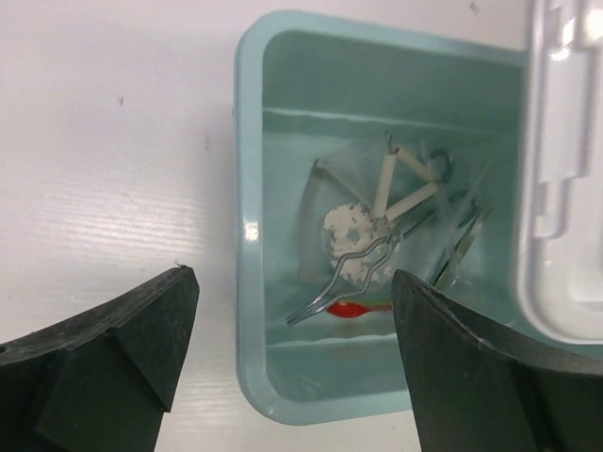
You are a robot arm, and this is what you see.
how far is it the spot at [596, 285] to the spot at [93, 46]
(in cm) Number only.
36.7

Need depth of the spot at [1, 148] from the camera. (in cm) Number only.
29.6

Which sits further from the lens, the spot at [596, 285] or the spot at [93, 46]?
spot at [93, 46]

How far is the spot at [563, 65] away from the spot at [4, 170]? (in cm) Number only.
35.0

